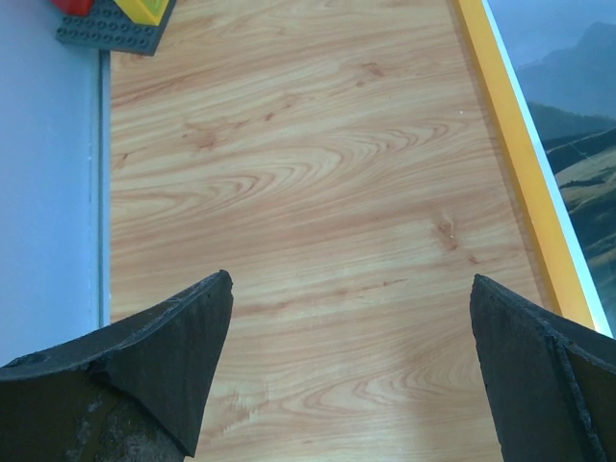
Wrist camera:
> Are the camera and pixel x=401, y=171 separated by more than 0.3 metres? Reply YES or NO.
YES
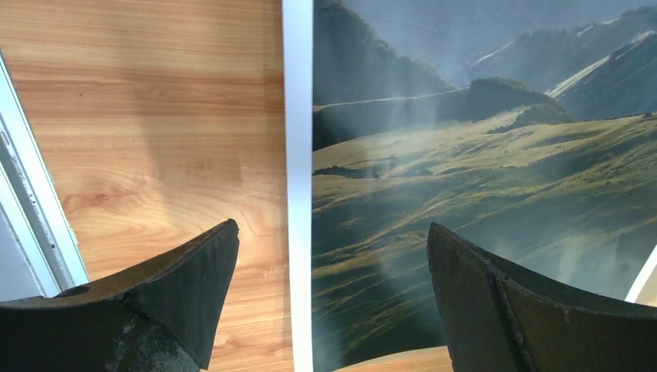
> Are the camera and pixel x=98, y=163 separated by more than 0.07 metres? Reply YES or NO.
YES
